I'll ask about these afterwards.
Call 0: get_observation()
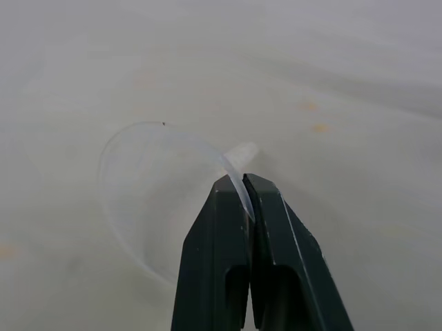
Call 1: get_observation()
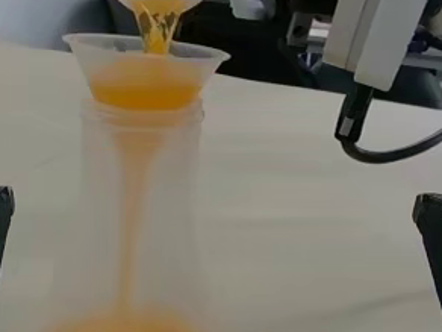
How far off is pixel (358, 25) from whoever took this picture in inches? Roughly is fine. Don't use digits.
Nine inches
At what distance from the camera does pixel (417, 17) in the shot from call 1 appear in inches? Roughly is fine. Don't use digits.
Nine inches
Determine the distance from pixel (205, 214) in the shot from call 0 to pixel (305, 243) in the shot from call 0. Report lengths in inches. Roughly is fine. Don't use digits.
One inch
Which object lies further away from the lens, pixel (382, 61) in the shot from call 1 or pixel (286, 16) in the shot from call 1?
Pixel (286, 16) in the shot from call 1
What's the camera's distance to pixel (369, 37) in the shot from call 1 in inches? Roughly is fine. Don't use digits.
Nine inches
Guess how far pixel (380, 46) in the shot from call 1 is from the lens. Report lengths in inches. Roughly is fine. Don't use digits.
Nine inches
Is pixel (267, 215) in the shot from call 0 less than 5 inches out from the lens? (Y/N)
Y
